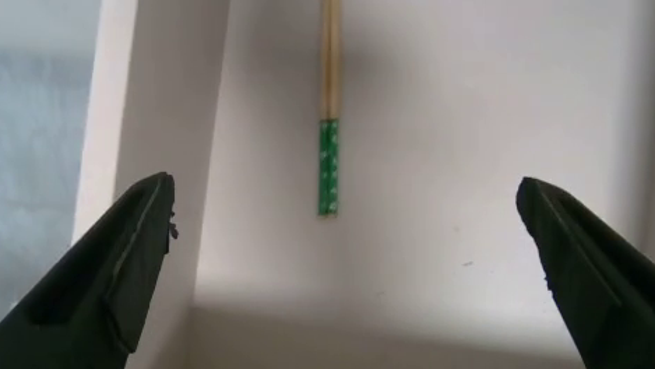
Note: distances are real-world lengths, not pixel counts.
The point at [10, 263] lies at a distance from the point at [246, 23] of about 69.3 cm.
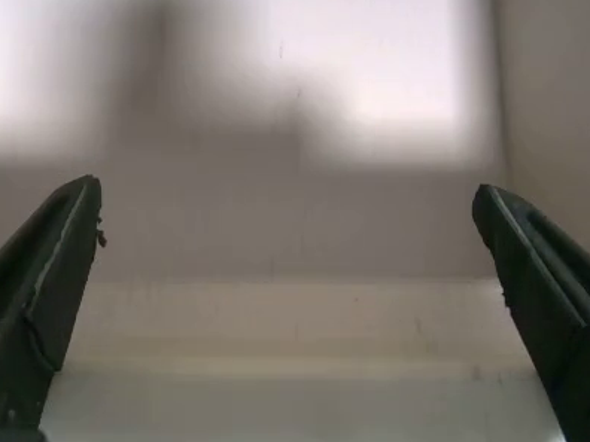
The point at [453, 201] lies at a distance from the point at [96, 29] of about 21.9 cm.
